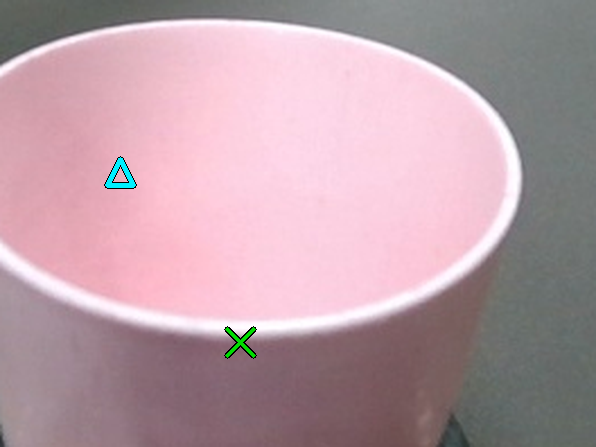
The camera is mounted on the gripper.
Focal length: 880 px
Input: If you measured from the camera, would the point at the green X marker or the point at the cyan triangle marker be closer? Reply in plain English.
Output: Between the point at the green X marker and the point at the cyan triangle marker, the one more in the foreground is the point at the green X marker.
